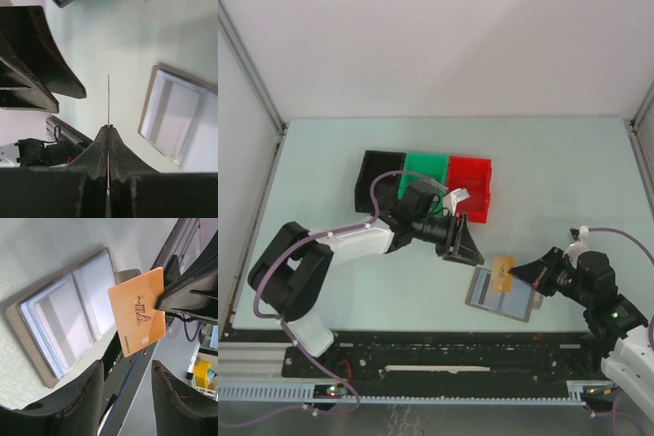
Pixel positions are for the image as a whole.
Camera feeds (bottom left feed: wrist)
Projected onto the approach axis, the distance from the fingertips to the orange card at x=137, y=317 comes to 6.2 cm.
